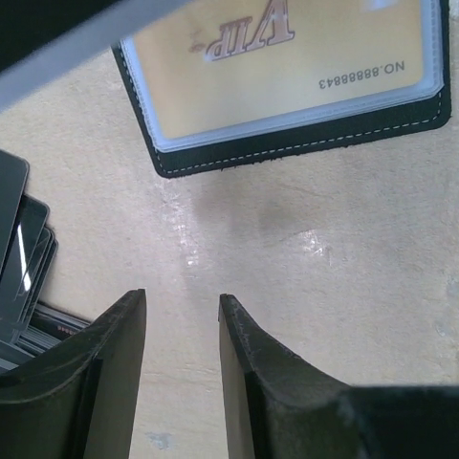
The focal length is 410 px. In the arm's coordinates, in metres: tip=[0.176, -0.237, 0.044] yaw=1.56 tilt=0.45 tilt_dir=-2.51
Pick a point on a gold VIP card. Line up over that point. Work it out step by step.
Gold VIP card: at (249, 67)
Going straight down, the gripper lands at: (207, 251)
Gap right in the picture ≈ 0.015 m
Gap up in the picture ≈ 0.077 m
Picture right, in the arm's axes = (cos(yaw), sin(yaw)) = (cos(1.56), sin(1.56)) = (0.011, 1.000)
Picture up, in the arm's axes = (-sin(yaw), cos(yaw)) = (-1.000, 0.011)
Move = gap right × picture right + gap up × picture up = 0.015 × (0.011, 1.000) + 0.077 × (-1.000, 0.011) = (-0.077, 0.016) m
Goal = tip + move = (0.176, -0.237) + (-0.077, 0.016) = (0.099, -0.221) m
Distance to move = √((-0.077)² + 0.016²) = 0.079 m
Lined up before moving (within 0.02 m)? 0.079 ≥ 0.02, so no
